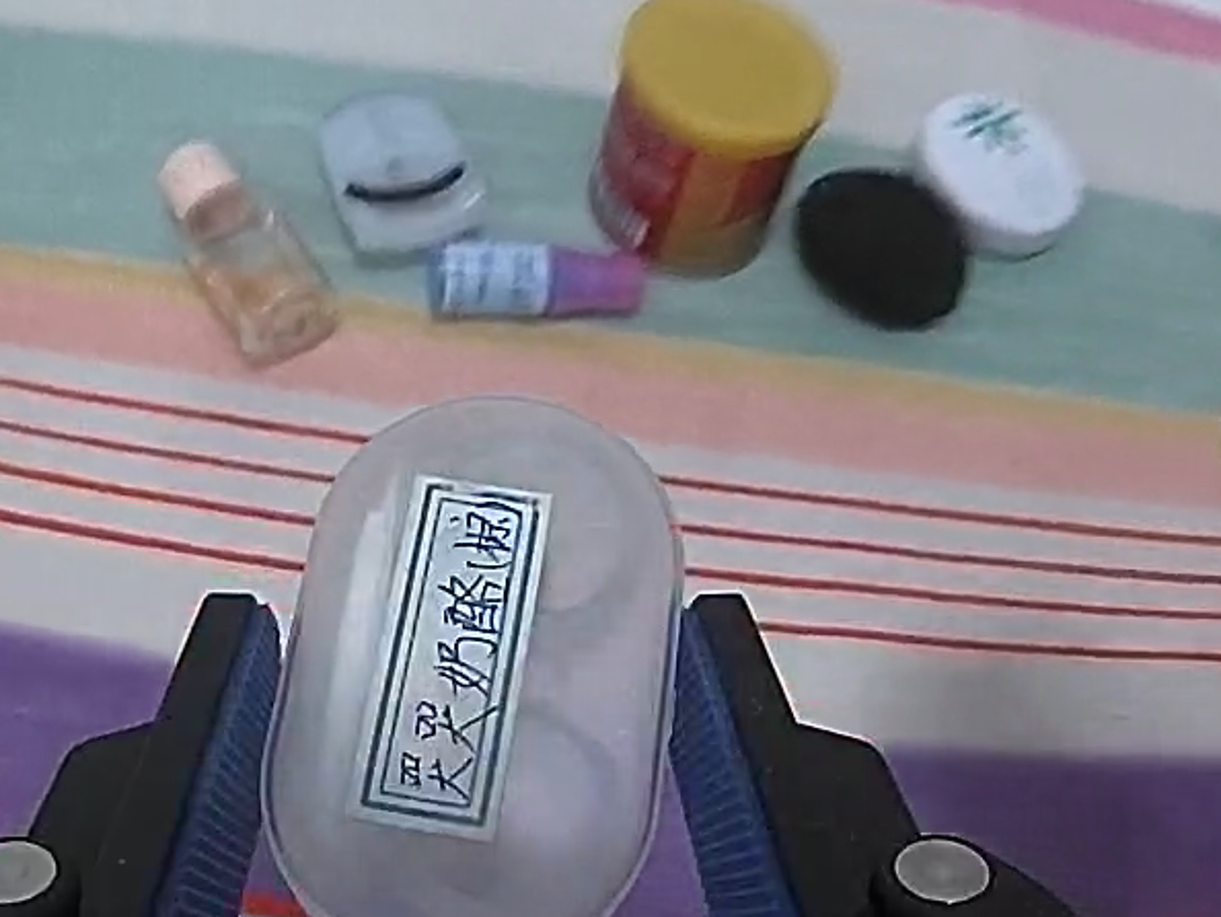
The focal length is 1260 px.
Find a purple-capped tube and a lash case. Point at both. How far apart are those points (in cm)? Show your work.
Purple-capped tube: at (539, 278), depth ~ 32.9 cm
Lash case: at (401, 171), depth ~ 34.6 cm
Offset in the image plane ~ 4.7 cm
Depth offset = 34.6 - 32.9 = 1.7 cm
Total distance = sqrt(offset in the image plane**2 + depth offset**2) = sqrt(4.7**2 + 1.7**2) = 5.0 cm
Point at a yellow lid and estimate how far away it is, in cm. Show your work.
Pixel: (710, 140)
Opposite edges: (627, 23), (822, 121)
Size in the image = sqrt((822 - 627)**2 + (121 - 23)**2) = 218 px
True size ~ 5.6 cm
Distance = focal length * true size / size in the image = 1260 * 5.6 / 218 = 32.4 cm
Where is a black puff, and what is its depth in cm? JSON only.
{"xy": [878, 253], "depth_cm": 35.6}
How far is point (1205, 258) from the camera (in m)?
0.380
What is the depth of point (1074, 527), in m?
0.320
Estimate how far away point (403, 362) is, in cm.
33.1
